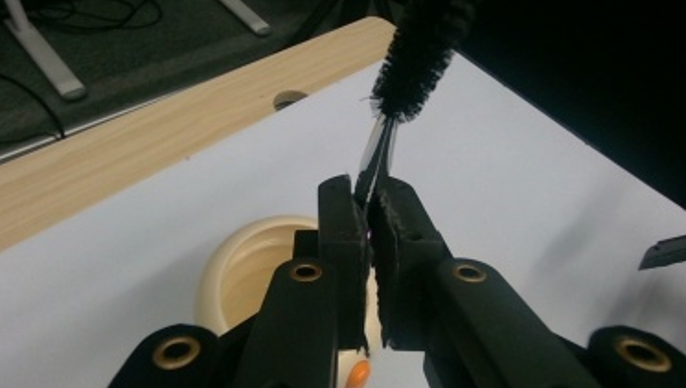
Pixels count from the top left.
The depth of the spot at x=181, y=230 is 319 millimetres.
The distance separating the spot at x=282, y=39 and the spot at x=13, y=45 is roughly 903 millimetres.
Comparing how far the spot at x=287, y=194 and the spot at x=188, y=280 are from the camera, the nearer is the spot at x=188, y=280.
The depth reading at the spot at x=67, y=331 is 260 millimetres.
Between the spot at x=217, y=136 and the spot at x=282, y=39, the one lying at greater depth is the spot at x=282, y=39.
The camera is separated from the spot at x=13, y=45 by 1231 millimetres.
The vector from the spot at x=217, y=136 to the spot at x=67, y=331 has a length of 221 millimetres.
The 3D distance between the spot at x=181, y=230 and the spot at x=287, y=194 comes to 98 millimetres.
